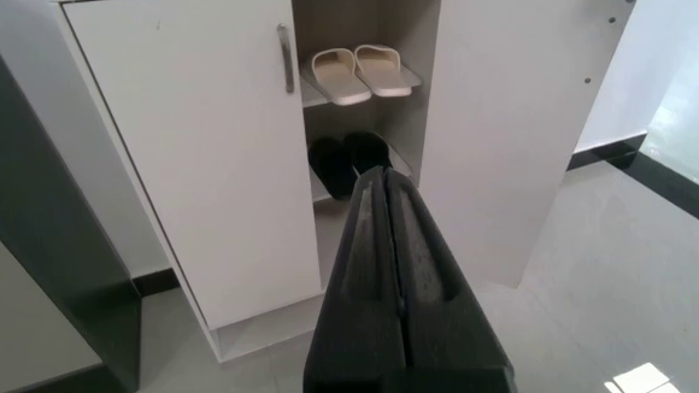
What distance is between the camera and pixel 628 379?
84.8 centimetres

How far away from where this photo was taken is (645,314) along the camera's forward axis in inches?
37.95

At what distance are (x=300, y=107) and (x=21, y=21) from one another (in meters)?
0.45

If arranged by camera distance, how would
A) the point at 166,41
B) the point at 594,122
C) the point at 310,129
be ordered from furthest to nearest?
the point at 594,122, the point at 310,129, the point at 166,41

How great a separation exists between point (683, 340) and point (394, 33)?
0.98 meters

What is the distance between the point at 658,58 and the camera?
1.19m

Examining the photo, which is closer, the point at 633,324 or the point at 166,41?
the point at 166,41

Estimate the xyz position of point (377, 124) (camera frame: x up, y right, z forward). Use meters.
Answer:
(0.164, 0.065, 0.905)

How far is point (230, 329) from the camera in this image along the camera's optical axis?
0.87 m

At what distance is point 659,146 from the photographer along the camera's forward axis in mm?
1434

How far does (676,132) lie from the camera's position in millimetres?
1378

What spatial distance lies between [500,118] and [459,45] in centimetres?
13.1

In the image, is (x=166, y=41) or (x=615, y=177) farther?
(x=615, y=177)

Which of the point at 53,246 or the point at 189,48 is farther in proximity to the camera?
the point at 53,246

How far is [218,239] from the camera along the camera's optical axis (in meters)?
0.64

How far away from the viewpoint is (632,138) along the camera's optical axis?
4.687 ft

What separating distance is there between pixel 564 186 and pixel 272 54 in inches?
43.83

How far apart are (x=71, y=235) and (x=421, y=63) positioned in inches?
26.43

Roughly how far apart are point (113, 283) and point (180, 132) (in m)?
0.50

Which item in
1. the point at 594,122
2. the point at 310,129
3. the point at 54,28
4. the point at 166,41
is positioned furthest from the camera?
the point at 594,122

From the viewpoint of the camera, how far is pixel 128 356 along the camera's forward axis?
2.608 ft

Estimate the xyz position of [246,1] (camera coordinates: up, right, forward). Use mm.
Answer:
(220, -117, 446)

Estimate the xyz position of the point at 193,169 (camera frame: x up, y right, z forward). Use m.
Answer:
(0.037, -0.217, 0.547)
